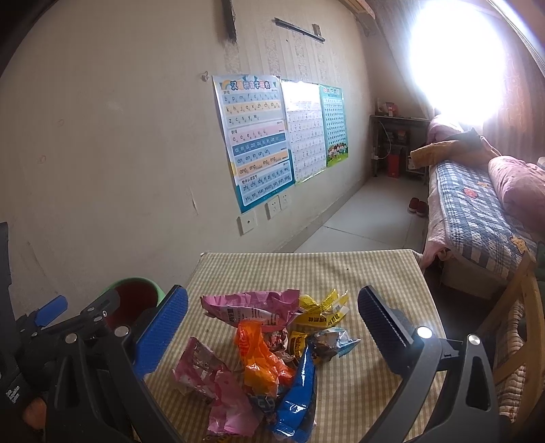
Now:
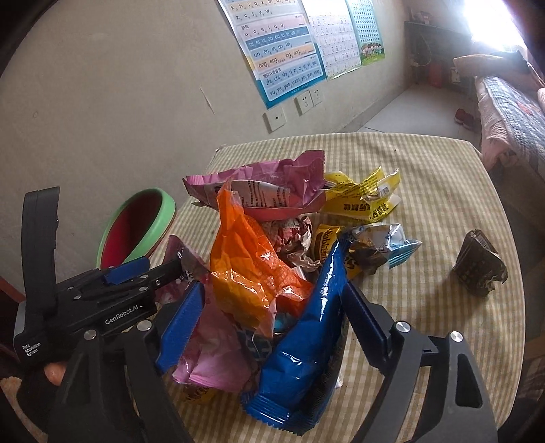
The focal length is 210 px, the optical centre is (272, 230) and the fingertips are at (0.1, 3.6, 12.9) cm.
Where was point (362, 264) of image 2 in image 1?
[322, 355]
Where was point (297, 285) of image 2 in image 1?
[286, 370]
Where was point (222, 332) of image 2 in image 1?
[239, 401]
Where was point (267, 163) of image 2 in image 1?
[261, 292]
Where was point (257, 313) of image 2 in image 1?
[268, 385]
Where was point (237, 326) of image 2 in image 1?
[251, 394]
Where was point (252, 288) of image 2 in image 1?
[266, 372]
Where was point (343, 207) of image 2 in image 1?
[308, 319]
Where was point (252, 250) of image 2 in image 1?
[265, 354]
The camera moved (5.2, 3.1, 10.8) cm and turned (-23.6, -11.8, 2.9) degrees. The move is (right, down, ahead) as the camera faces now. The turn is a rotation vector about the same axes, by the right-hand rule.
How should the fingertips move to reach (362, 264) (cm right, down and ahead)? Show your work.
Same point in image 1: (322, 355)
Lens distortion: too large to triangulate
Estimated depth ≈ 17.9 cm
Right of the camera ≈ 8.3 cm
Down from the camera ≈ 3.1 cm
From the fingertips = (right, down, depth) - fingertips = (8.3, 3.1, 17.9) - (0.1, 3.6, 12.9) = (8.2, -0.5, 5.0) cm
Between the fingers? no
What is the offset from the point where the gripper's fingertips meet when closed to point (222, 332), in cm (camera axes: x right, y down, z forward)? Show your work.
Same point in image 1: (239, 401)
Lens distortion: significant, but it mostly cancels in the depth
Without the rotation = (239, 401) rotated by (23.6, 11.8, -2.9) degrees = (290, 288)
Disparity in x = 290 - 222 = 68 px
Pixels from centre = 290 - 272 = 18 px
Depth = (focal length · move right - pixels from centre · move ahead) / disparity = (210 · 5.2 - 18 · 10.8) / 68 = (1092 - 194.4) / 68 = 897.6 / 68 = 13.2 cm
Right of the camera ≈ -3.5 cm
Down from the camera ≈ 7.2 cm
From the fingertips = (right, down, depth) - fingertips = (-3.5, 7.2, 13.2) - (0.1, 3.6, 12.9) = (-3.6, 3.6, 0.3) cm
Between the fingers? no
